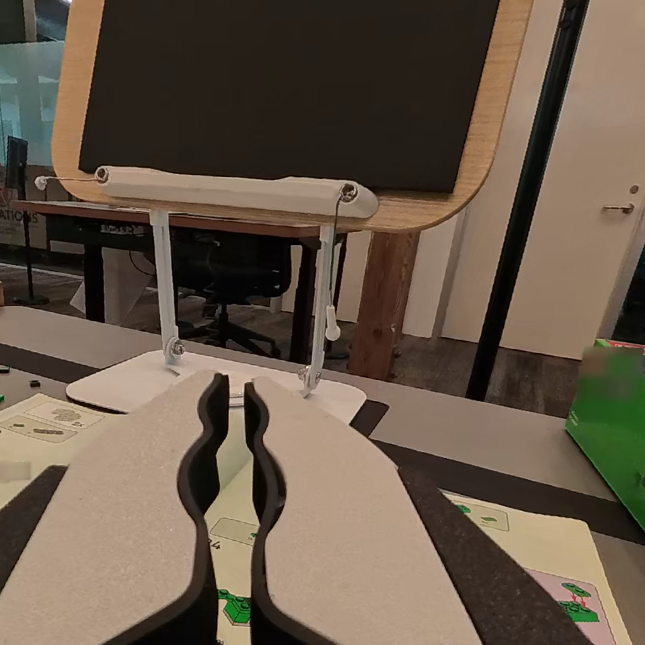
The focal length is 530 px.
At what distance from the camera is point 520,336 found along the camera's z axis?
12.300 feet

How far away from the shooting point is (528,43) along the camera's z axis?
3.499 meters

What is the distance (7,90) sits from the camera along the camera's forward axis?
4.769 m

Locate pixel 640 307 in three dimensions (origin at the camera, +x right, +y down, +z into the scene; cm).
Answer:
(186.0, -0.6, 366.2)

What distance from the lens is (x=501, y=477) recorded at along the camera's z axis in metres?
0.365

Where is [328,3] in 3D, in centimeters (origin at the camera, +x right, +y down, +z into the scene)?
(-0.3, -19.6, 39.3)

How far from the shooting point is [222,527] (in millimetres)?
254

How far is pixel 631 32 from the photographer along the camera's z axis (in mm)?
3396

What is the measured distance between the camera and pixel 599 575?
26.5cm

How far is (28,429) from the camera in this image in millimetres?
331

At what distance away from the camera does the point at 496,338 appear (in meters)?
1.498
